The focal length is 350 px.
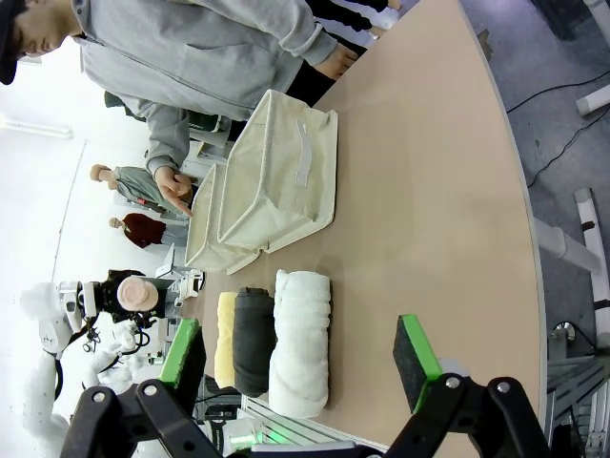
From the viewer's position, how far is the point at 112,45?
1.890 ft

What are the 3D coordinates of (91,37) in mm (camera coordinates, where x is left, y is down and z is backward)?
(463, -427, -552)

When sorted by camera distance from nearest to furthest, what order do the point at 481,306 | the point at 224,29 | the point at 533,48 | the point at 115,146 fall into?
the point at 481,306 < the point at 224,29 < the point at 533,48 < the point at 115,146

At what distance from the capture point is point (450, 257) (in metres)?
0.337

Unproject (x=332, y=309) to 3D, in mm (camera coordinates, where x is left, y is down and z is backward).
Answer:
(-40, 111, -512)

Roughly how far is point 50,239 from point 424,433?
537.8 cm

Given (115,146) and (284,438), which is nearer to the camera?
(284,438)

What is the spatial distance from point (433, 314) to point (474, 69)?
28.2 centimetres

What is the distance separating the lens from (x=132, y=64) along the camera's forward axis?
0.634 meters

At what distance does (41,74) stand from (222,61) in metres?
4.479

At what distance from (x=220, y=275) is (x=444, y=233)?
900 millimetres

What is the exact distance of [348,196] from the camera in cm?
52.7

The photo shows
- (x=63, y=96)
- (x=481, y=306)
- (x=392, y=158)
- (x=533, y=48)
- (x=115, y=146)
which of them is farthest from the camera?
(x=115, y=146)

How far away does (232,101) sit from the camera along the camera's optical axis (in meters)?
0.752

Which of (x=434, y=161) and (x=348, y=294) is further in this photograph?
(x=348, y=294)

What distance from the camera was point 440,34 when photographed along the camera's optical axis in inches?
15.29

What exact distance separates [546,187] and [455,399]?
124.4 cm

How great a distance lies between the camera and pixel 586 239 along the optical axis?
33.00 inches

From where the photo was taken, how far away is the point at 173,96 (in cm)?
73.3

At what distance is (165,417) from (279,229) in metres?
0.512

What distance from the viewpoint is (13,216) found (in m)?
3.718

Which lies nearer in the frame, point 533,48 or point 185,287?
point 533,48

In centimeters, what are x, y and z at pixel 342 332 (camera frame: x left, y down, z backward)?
(-5.3, 13.8, -47.9)
